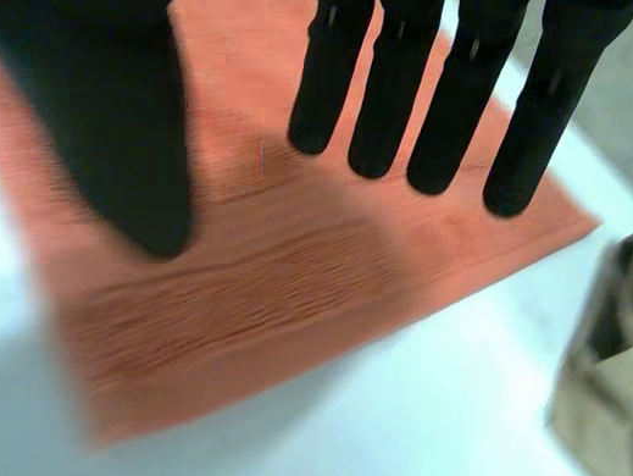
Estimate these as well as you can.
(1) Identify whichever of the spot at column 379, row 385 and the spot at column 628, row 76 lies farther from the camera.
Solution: the spot at column 628, row 76
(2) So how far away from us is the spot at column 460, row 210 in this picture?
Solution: 28.3 centimetres
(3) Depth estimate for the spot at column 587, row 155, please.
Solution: 53.7 centimetres
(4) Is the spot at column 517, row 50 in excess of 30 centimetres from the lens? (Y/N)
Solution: Y
